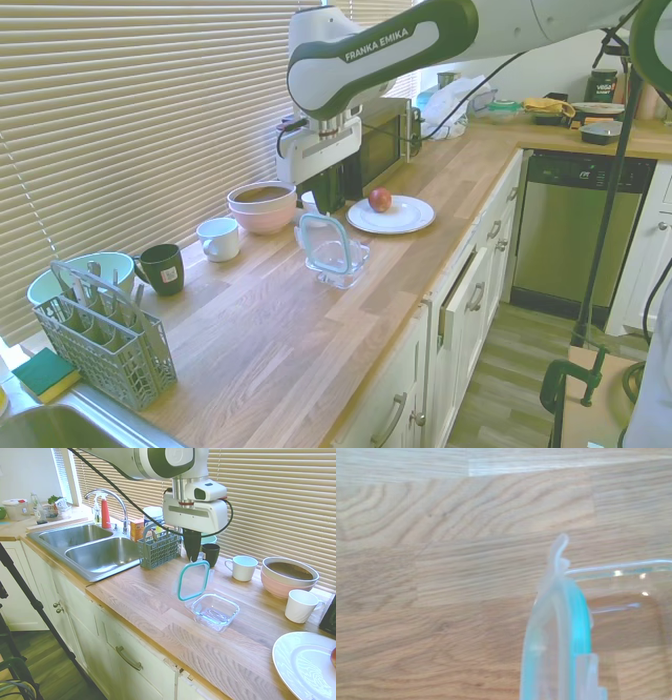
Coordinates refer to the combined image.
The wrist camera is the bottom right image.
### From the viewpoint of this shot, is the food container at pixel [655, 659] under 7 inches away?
No

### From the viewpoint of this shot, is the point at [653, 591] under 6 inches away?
No

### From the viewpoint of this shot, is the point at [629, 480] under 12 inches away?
No

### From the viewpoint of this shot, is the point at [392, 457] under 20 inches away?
Yes

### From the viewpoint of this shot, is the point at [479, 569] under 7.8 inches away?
No

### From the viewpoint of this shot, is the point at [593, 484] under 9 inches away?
No

